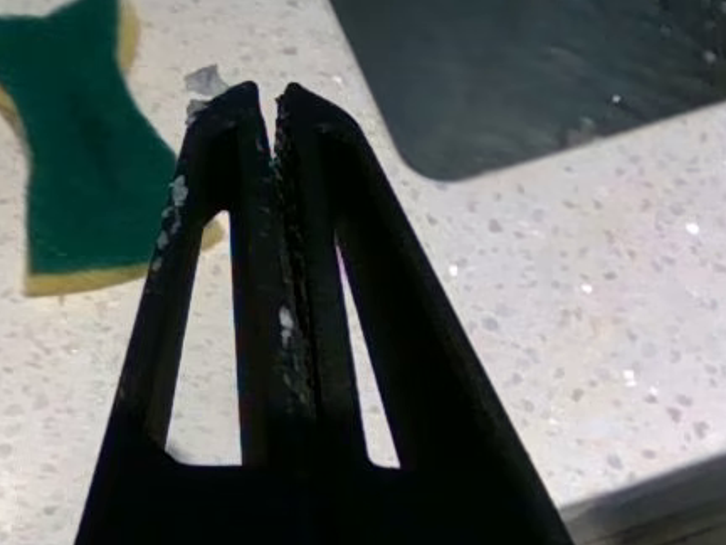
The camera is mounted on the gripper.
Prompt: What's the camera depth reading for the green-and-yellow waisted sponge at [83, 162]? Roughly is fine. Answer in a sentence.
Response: The green-and-yellow waisted sponge at [83, 162] lies at roughly 14 in from the camera.

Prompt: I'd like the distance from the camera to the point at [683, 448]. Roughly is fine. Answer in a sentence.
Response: The distance from the camera to the point at [683, 448] comes out to 13 in.

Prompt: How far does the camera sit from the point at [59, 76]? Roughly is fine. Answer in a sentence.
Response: From the lens, the point at [59, 76] is about 15 in away.

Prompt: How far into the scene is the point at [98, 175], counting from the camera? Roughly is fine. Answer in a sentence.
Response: In camera coordinates, the point at [98, 175] has a depth of 14 in.

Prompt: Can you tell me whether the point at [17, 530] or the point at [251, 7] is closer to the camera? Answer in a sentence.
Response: Of the point at [17, 530] and the point at [251, 7], the lower depth value goes to the point at [17, 530].

